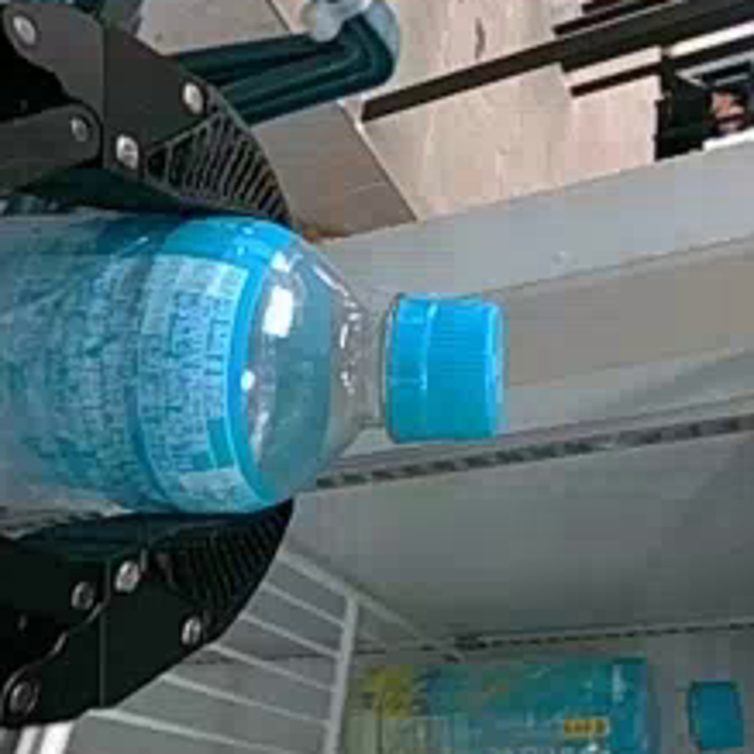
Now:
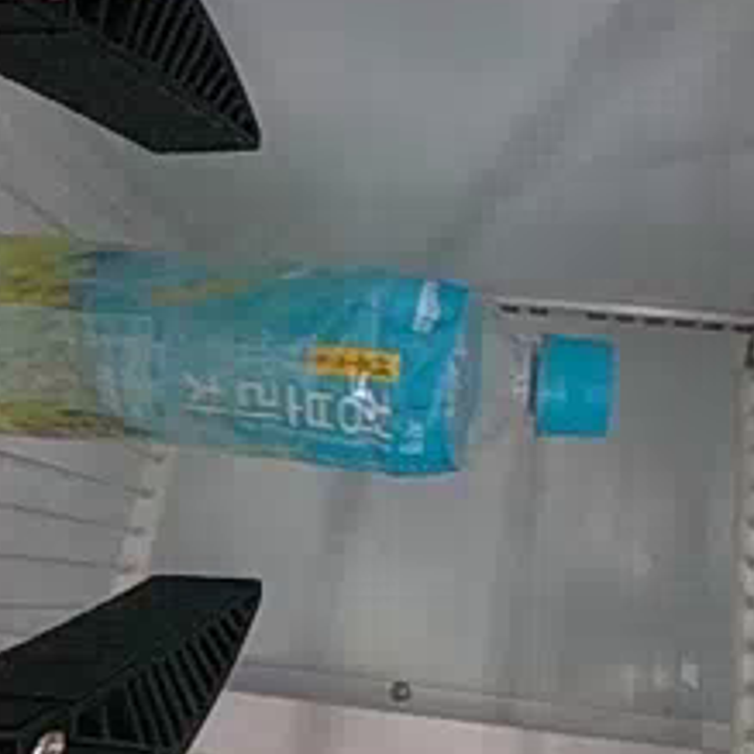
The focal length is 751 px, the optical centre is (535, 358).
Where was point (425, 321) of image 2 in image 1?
[619, 694]
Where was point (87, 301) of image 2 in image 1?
[430, 708]
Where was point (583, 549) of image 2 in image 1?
out of view
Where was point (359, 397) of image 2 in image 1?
[591, 748]
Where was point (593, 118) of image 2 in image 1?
[689, 545]
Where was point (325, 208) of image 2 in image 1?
[539, 601]
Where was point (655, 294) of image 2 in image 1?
out of view
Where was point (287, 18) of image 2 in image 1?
[515, 540]
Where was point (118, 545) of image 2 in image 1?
out of view
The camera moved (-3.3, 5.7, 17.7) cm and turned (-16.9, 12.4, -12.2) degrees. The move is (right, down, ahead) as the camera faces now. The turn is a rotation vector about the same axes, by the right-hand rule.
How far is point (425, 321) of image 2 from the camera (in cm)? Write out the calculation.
Match in image 1: (619, 694)
Lens distortion: small
Corrected for the turn = (619, 694) rotated by (16.9, -12.4, 12.2) degrees = (411, 448)
Disparity in y = 448 - 321 = 127 px
Pixels from centre = 448 - 358 = 90 px
Depth = (focal length * move down - pixels from centre * move ahead) / disparity = (751 * 5.7 - 90 * 17.7) / 127 = (4280.7 - 1593) / 127 = 2687.7 / 127 = 21.2 cm
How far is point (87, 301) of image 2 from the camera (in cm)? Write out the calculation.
Match in image 1: (430, 708)
Lens distortion: small
Corrected for the turn = (430, 708) rotated by (16.9, -12.4, 12.2) degrees = (224, 433)
Disparity in x = 224 - 87 = 137 px
Pixels from centre = 224 - 535 = -311 px
Depth = (focal length * move right - pixels from centre * move ahead) / disparity = (751 * (-3.3) - (-311) * 17.7) / 137 = (-2478.3 - (-5504.7)) / 137 = 3026.4 / 137 = 22.1 cm
